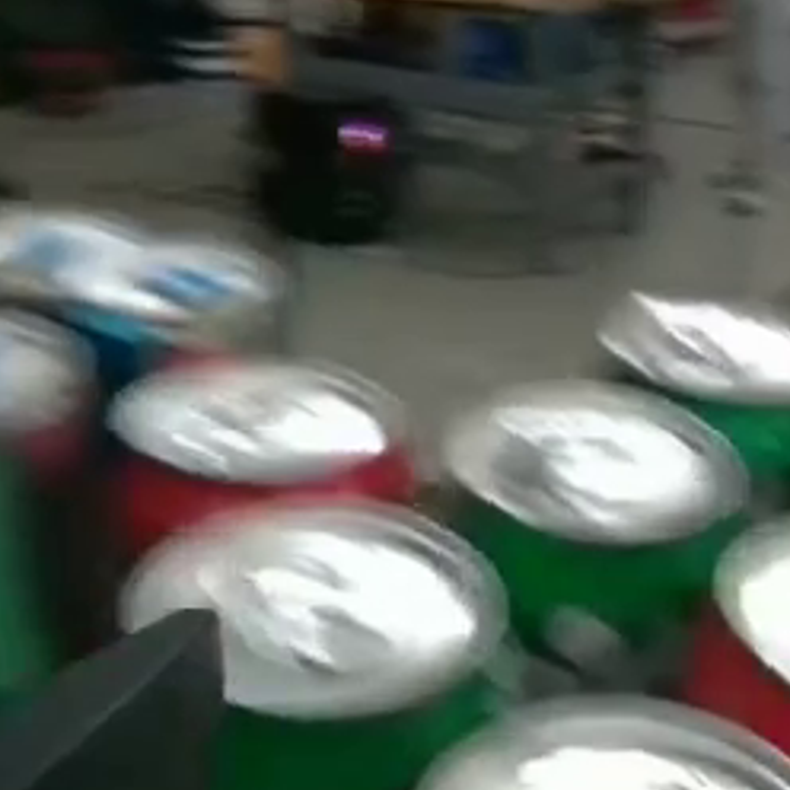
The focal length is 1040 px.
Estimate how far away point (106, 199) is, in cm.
356.8
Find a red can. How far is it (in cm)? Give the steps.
Pixel: (253, 431)
Edge pixels: (123, 465), (399, 413)
Span in pixels = sqrt((399 - 123)**2 + (465 - 413)**2) = 281 px
True span ~ 5.7 cm
Distance = focal length * true span / span in pixels = 1040 * 5.7 / 281 = 21.1 cm
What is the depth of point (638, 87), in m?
3.297
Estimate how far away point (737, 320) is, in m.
0.258
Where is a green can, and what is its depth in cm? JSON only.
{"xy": [740, 364], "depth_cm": 23.7}
